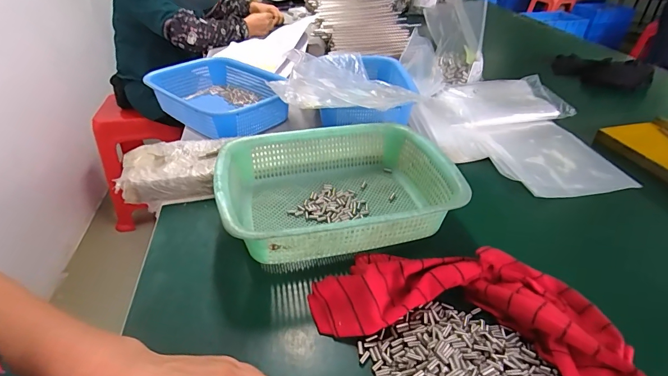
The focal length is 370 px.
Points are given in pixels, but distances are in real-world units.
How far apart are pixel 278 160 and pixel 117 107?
1123mm

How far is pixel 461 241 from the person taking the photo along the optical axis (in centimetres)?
51.9

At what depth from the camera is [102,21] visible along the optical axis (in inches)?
69.38

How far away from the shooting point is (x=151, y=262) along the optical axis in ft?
1.48

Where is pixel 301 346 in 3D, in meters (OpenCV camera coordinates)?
(-0.033, 0.158, 0.366)

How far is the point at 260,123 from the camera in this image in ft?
2.36

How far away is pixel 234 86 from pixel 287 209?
1.473 feet

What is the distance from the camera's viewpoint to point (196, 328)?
15.16 inches

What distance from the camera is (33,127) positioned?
160.0 cm

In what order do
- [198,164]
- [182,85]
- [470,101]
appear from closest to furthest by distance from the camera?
[198,164], [470,101], [182,85]

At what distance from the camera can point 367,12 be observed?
3.797 feet

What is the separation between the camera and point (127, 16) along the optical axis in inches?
45.57

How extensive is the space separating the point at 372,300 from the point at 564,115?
649mm

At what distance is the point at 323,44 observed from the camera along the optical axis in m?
1.13

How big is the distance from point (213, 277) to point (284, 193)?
0.16 meters

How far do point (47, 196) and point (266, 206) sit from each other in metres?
1.54

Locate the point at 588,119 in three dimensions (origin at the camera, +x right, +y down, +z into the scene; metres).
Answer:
(0.524, -0.142, 0.758)

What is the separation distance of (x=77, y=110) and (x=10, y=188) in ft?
1.40

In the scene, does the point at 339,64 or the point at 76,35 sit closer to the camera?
the point at 339,64

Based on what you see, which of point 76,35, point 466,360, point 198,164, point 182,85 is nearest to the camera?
point 466,360

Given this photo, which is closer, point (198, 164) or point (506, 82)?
point (198, 164)

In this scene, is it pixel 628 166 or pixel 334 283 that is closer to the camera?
pixel 334 283

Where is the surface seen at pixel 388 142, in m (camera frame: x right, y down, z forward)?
(0.087, -0.072, 0.582)
